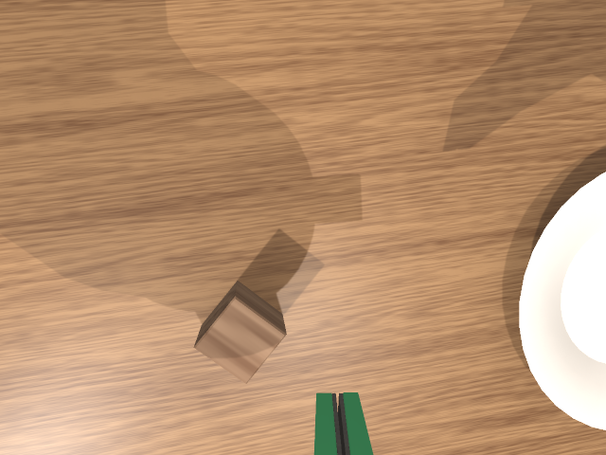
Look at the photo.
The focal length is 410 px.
Input: What's the distance to the block @ (240, 333) from the camera position (centimetres)? Leave out the unit.
Output: 18.0
Input: Tell me the distance from the viewpoint to the point at (222, 349). Give it in centimetres. Leave out the unit.
Output: 18.0
Input: Between the block @ (240, 333) and the point at (554, 282), what's the distance (centimetres)? Leave out the unit.
Output: 16.5
Input: Need depth of the point at (490, 309) from the camera. Give it in centimetres. Leave out the unit.
Output: 22.5
